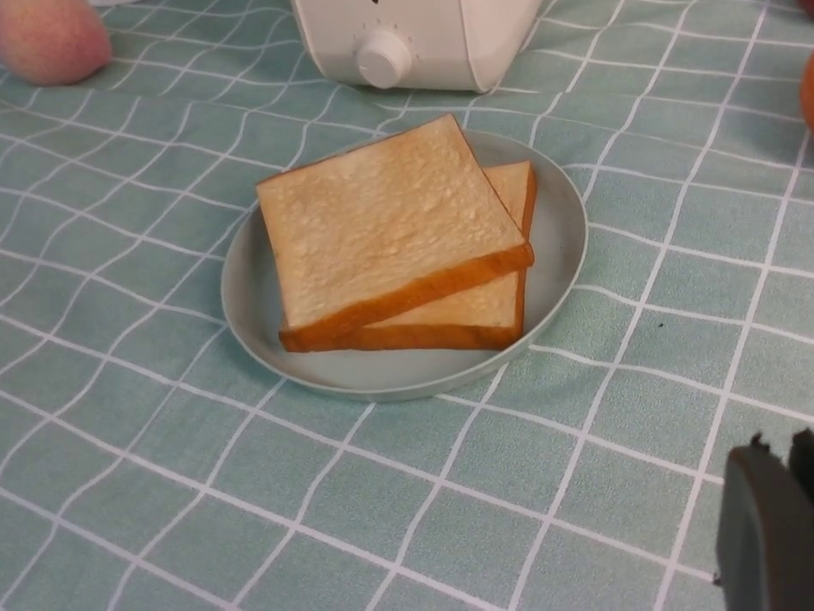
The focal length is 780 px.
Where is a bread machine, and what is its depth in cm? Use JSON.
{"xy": [429, 38], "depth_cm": 45.8}
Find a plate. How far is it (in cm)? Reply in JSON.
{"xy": [368, 376], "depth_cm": 36.5}
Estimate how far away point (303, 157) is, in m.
0.486
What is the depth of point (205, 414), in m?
0.366
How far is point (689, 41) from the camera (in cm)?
50.7
